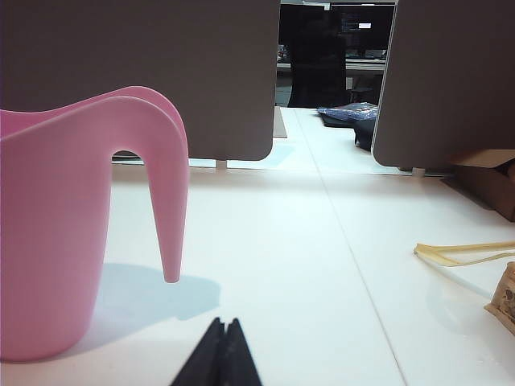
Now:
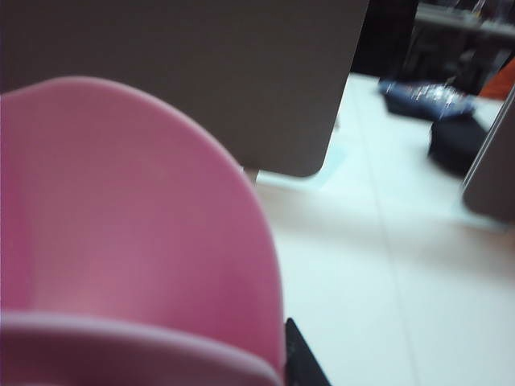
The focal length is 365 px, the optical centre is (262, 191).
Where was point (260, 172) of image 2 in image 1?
[228, 161]
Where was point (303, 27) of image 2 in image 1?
[241, 49]
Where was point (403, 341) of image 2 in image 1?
[337, 227]
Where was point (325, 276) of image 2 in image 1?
[283, 206]
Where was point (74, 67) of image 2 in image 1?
[84, 99]
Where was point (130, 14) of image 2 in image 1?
[124, 56]
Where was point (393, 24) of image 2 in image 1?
[328, 72]
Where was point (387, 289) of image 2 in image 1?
[326, 208]
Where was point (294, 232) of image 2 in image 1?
[259, 189]
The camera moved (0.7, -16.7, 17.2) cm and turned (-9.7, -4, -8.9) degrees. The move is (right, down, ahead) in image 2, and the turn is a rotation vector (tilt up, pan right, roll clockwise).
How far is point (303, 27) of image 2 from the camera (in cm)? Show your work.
In image 1: (241, 49)
Lens distortion: small
Without the rotation = (241, 49) rotated by (9.7, 4, 8.9) degrees = (295, -28)
Disparity in y = -28 - 27 = -55 px
Pixels from centre = -28 - 191 = -219 px
Depth = (focal length · move down - pixels from centre · move ahead) / disparity = (365 · (-16.7) - (-219) · 17.2) / (-55) = (-6095.5 - (-3766.8)) / (-55) = -2328.7 / (-55) = 42.3 cm
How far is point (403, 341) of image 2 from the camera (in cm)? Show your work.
In image 1: (337, 227)
Lens distortion: small
Without the rotation = (337, 227) rotated by (9.7, 4, 8.9) degrees = (362, 179)
Disparity in y = 179 - 341 = -162 px
Pixels from centre = 179 - 191 = -12 px
Depth = (focal length · move down - pixels from centre · move ahead) / disparity = (365 · (-16.7) - (-12) · 17.2) / (-162) = (-6095.5 - (-206.4)) / (-162) = -5889.1 / (-162) = 36.4 cm
